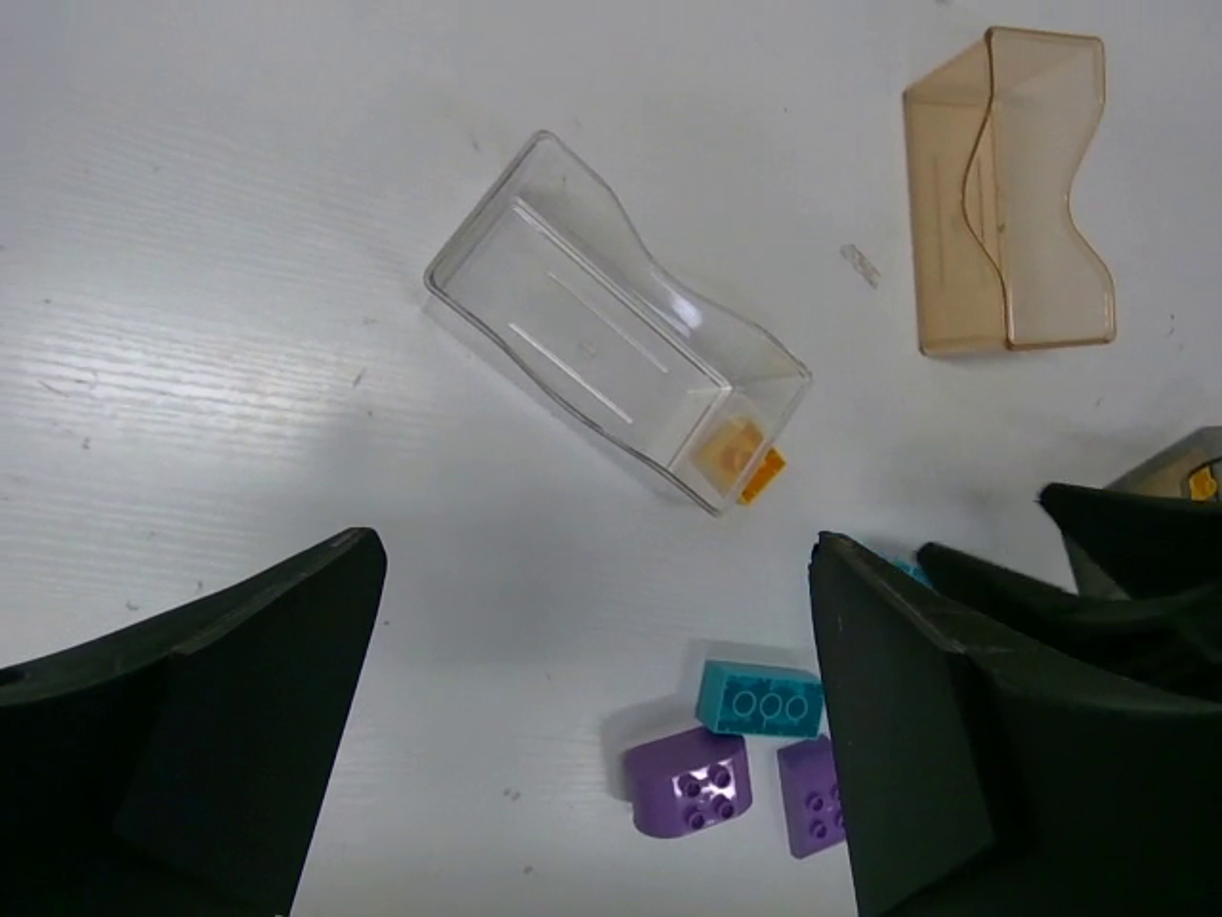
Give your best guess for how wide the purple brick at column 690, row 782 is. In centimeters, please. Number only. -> 5.9
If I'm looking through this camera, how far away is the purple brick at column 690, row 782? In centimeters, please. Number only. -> 35.2
